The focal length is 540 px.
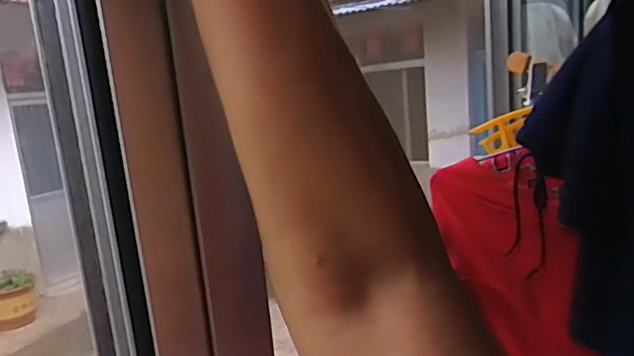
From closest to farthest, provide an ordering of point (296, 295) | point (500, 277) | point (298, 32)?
point (298, 32) → point (296, 295) → point (500, 277)

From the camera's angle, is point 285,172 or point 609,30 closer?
point 285,172

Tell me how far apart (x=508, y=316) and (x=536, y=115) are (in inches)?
9.69

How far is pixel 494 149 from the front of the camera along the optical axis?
0.787 meters

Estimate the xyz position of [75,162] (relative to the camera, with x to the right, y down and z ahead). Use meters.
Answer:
(-0.126, -0.008, 0.281)

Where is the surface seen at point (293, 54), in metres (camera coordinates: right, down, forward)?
(-0.010, -0.051, 0.227)

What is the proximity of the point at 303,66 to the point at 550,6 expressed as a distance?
168.0 cm

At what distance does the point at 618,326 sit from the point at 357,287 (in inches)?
12.86

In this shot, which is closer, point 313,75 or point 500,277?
point 313,75

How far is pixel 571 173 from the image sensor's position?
0.417 m

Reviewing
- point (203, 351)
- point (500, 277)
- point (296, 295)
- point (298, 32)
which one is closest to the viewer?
point (298, 32)

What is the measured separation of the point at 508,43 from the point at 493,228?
0.517 meters

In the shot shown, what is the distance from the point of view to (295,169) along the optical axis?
237 millimetres

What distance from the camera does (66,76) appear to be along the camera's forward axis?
272 millimetres

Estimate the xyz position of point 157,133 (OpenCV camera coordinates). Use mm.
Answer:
(-84, -23, 286)

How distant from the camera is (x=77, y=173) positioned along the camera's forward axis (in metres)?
0.282

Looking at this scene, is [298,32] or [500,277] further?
[500,277]

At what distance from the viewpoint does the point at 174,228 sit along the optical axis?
29.5 centimetres

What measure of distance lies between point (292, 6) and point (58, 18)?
0.125 metres

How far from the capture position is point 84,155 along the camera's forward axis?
0.919ft

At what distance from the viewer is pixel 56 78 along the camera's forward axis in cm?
27.3

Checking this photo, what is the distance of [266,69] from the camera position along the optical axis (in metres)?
0.229

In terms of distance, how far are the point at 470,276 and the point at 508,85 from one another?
487 millimetres
